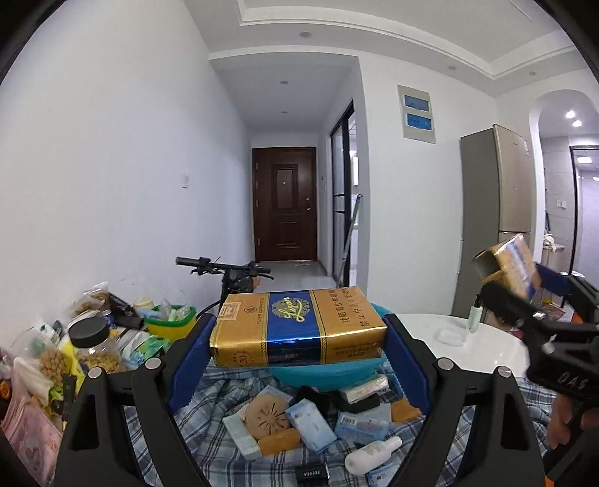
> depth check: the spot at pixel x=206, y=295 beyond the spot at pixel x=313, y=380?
yes
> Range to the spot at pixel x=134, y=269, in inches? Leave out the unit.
30.9
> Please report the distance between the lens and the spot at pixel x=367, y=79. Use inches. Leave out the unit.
55.9
